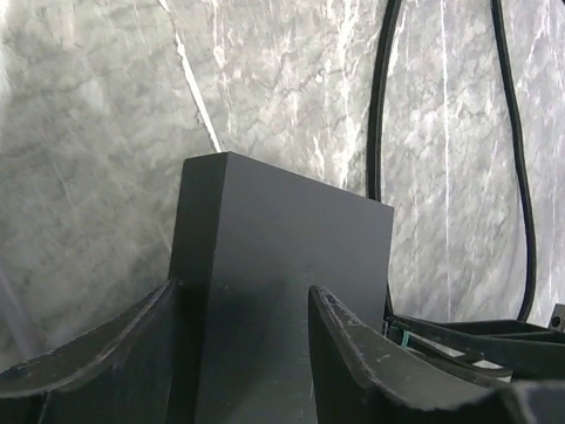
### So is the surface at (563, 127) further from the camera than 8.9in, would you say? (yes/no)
yes

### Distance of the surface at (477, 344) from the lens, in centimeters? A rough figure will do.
21

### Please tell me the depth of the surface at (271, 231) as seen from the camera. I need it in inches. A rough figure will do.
6

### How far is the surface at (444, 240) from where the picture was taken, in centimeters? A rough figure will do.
30

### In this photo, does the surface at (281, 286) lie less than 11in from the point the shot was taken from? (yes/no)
yes

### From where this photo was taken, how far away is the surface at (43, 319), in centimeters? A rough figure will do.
13

